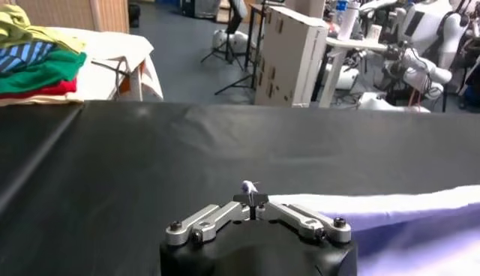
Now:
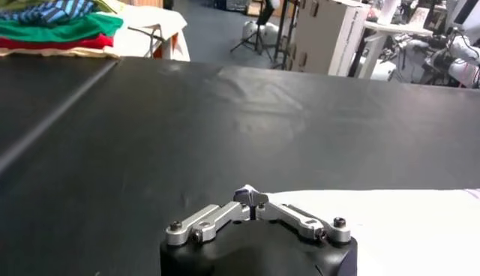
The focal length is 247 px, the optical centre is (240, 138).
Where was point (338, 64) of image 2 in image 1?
[305, 79]
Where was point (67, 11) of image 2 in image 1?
[24, 58]
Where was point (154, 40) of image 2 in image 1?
[120, 75]
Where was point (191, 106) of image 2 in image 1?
[160, 158]
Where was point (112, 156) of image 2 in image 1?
[81, 231]
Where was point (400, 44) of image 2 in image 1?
[360, 54]
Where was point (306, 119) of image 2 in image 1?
[272, 163]
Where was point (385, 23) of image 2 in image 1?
[344, 39]
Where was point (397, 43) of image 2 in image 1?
[358, 53]
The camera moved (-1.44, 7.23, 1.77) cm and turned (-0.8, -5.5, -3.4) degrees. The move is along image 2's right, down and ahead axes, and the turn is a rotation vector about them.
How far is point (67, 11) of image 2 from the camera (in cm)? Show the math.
In image 1: (24, 58)
Lens distortion: small
Corrected for the turn = (24, 58) rotated by (0.8, 5.5, 3.4) degrees = (67, 49)
Parallax in y = 49 − 11 = 38 px
Pixels from centre = 49 − 138 = -89 px
Depth = (focal length × move down − pixels from centre × move ahead) / parallax = (247 × 7.23 − (-89) × 1.77) / 38 = (1785.81 − (-157.53)) / 38 = 1943.34 / 38 = 51.1 cm
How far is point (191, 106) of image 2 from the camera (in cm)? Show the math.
In image 1: (160, 158)
Lens distortion: small
Corrected for the turn = (160, 158) rotated by (0.8, 5.5, 3.4) degrees = (185, 150)
Parallax in y = 150 − 106 = 44 px
Pixels from centre = 150 − 138 = 12 px
Depth = (focal length × move down − pixels from centre × move ahead) / parallax = (247 × 7.23 − 12 × 1.77) / 44 = (1785.81 − 21.24) / 44 = 1764.57 / 44 = 40.1 cm
